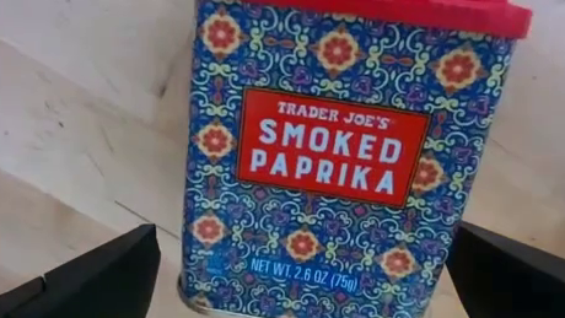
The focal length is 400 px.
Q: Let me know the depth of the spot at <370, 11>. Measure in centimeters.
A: 7.2
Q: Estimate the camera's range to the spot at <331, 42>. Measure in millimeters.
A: 76
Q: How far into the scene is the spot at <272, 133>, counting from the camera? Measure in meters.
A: 0.085
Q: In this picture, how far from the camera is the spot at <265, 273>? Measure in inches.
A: 3.8
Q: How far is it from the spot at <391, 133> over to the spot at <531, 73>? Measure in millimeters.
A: 63
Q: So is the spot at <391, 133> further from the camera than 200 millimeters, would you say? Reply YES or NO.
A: NO
